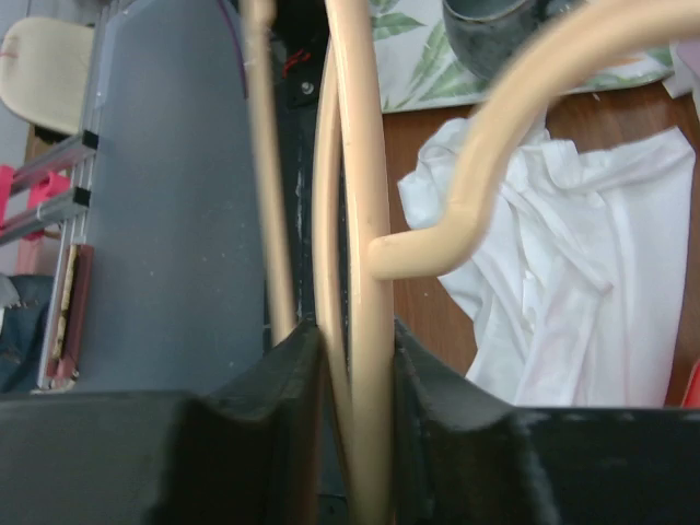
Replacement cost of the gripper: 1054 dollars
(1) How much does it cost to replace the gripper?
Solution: Replacing the gripper costs 1054 dollars.
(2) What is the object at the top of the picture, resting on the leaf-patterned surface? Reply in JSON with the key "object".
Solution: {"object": "dark grey cup"}
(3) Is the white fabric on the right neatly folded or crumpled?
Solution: The white fabric is lying crumpled on the wooden surface.
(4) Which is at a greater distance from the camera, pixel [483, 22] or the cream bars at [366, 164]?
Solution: pixel [483, 22]
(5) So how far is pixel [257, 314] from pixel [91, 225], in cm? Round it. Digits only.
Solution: 42
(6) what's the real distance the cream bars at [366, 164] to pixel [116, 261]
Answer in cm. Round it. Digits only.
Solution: 65
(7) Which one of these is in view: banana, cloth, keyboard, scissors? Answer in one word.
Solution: Cloth
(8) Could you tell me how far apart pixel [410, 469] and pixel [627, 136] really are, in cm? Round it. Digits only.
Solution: 34
